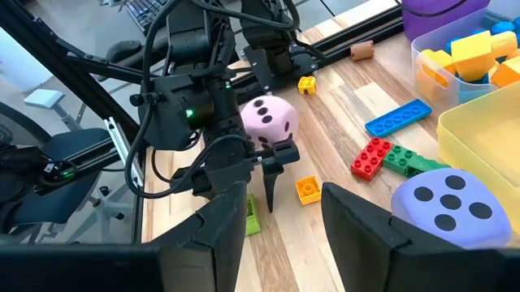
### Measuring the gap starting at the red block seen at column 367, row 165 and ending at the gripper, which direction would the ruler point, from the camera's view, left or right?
Left.

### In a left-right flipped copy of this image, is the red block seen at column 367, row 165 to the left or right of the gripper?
Left.

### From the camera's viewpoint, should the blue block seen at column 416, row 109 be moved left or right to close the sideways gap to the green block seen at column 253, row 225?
Left.

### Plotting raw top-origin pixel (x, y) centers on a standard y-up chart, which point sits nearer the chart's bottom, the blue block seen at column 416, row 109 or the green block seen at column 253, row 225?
The blue block.

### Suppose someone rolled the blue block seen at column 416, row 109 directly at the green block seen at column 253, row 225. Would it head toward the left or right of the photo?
Left.

